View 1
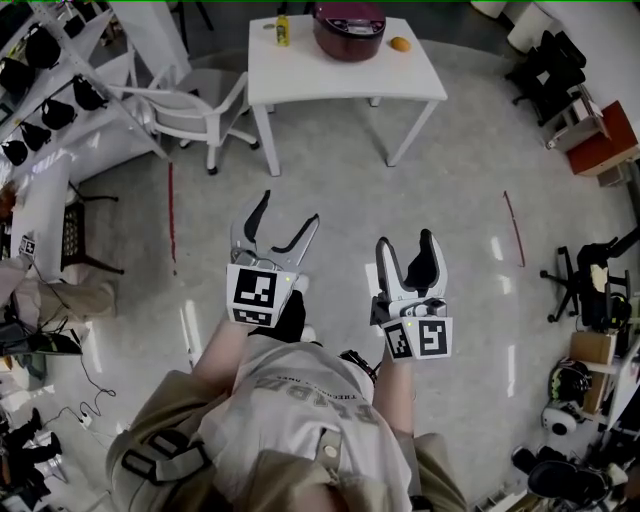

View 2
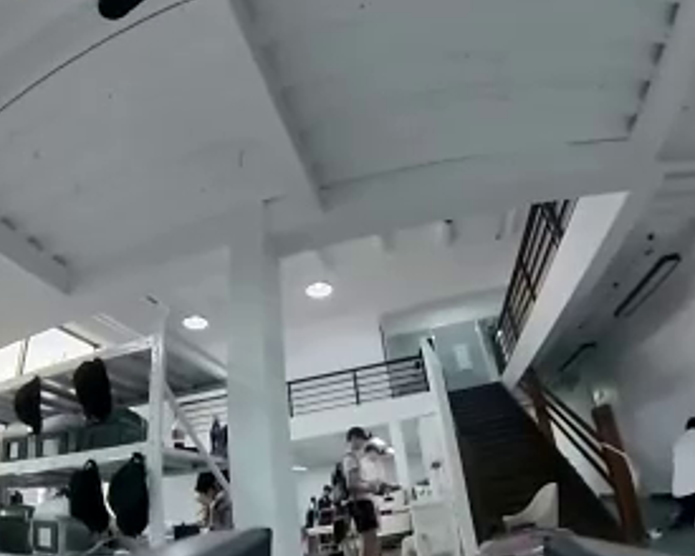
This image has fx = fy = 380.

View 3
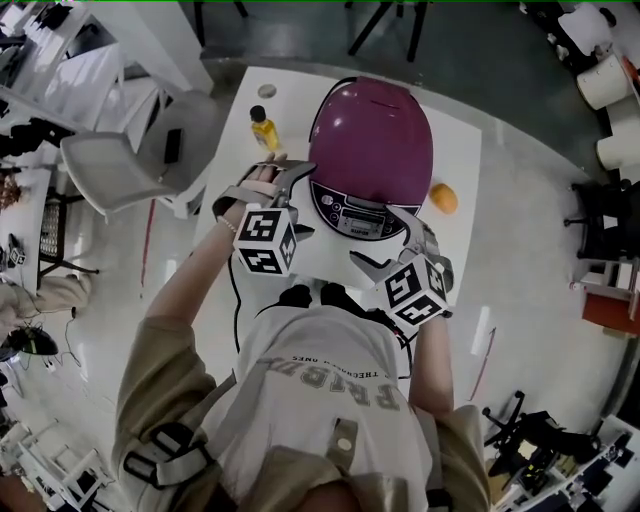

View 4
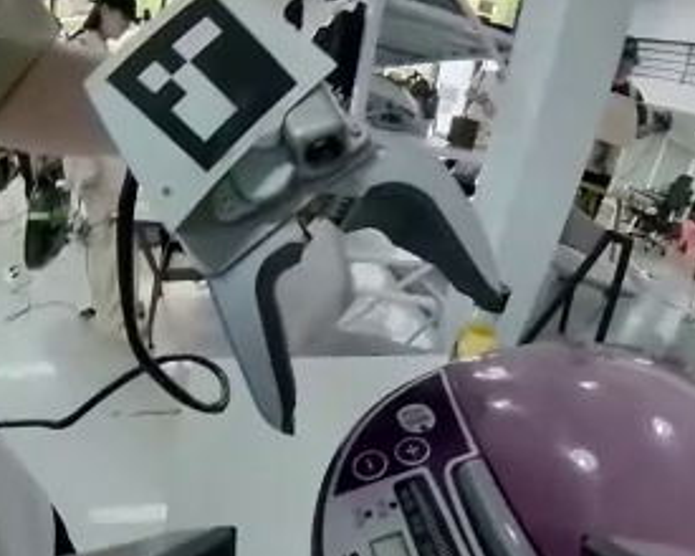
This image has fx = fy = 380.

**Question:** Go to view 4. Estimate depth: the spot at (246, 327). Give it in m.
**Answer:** 0.17 metres

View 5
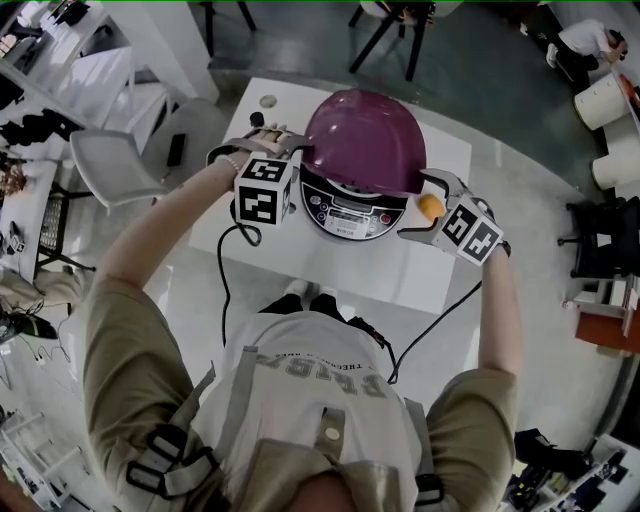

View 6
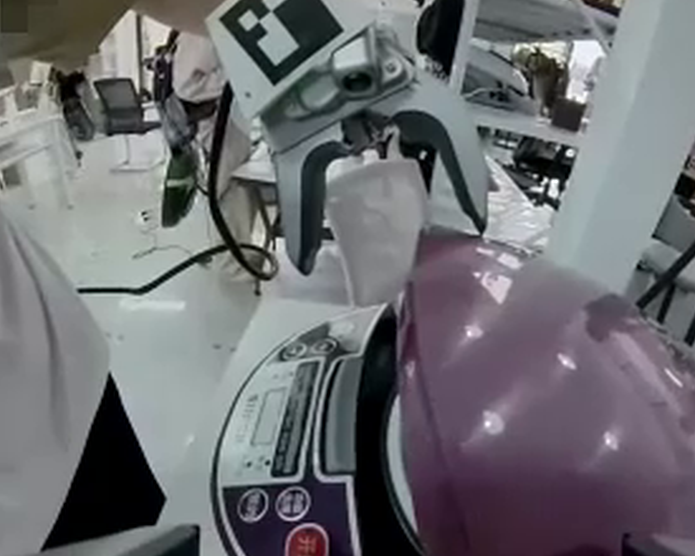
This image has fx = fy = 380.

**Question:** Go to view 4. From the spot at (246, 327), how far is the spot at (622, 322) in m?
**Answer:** 2.75 metres

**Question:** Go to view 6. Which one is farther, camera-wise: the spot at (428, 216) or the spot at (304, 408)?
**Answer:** The spot at (428, 216)

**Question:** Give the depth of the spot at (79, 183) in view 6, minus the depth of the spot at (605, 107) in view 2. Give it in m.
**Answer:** 1.60 metres

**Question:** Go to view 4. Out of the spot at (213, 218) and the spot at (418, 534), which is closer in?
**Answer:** The spot at (418, 534)

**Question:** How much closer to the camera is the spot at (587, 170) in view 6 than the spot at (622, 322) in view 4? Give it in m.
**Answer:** 1.13 metres

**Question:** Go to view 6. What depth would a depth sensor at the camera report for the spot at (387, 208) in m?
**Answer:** 1.02 metres

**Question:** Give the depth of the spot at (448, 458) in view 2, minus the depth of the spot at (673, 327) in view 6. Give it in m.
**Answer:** 1.48 metres

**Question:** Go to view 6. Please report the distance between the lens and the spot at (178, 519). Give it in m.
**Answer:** 0.32 metres

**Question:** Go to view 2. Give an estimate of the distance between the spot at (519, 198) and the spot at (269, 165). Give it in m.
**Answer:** 1.43 metres

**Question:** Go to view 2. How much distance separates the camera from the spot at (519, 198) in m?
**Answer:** 2.11 metres

